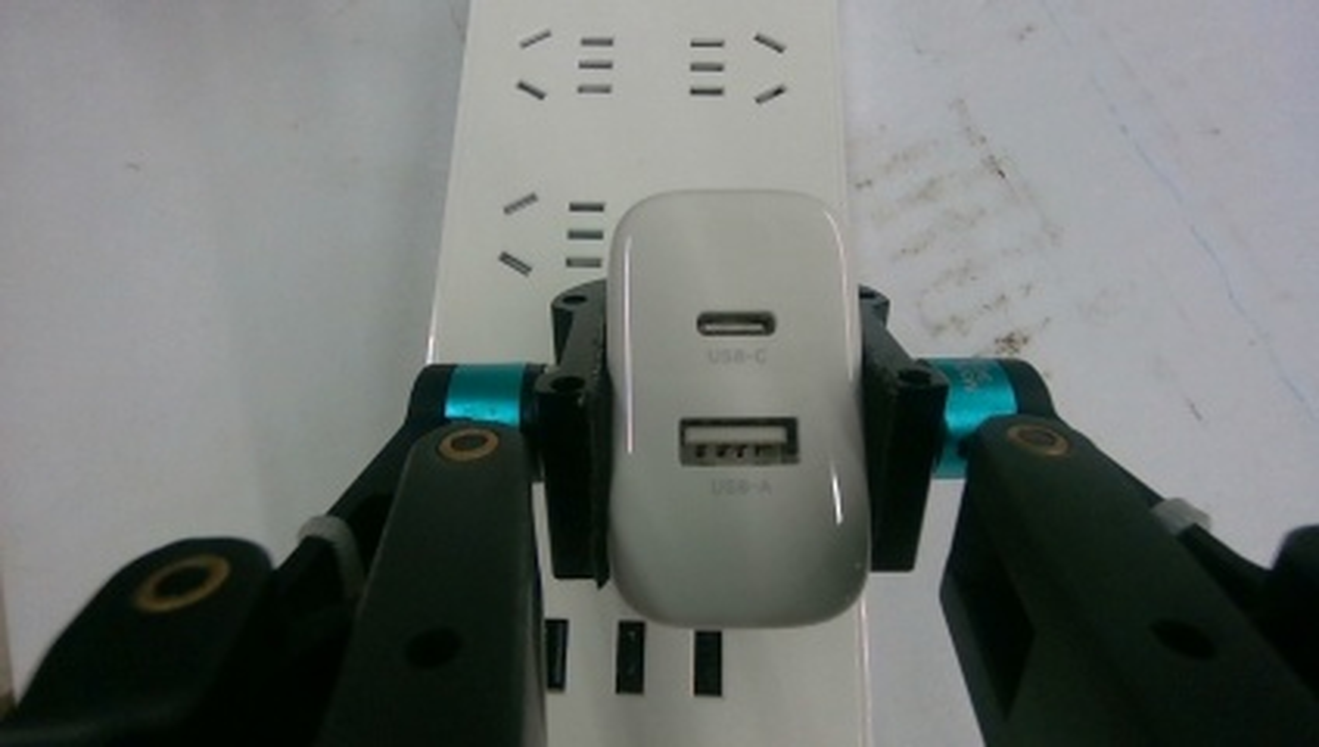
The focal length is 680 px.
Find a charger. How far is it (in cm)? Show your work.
Pixel: (738, 505)
Edge pixels: (733, 191), (740, 626)
Apparent size = sqrt((740 - 733)^2 + (626 - 191)^2) = 435 px
Real size: about 6.0 cm
Distance from the camera = focal length * real size / apparent size = 680 * 6.0 / 435 = 9.4 cm
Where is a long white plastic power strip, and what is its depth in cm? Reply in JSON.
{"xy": [633, 101], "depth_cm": 15.1}
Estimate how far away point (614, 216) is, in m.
0.14
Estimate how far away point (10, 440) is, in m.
0.16
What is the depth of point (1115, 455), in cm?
16.0
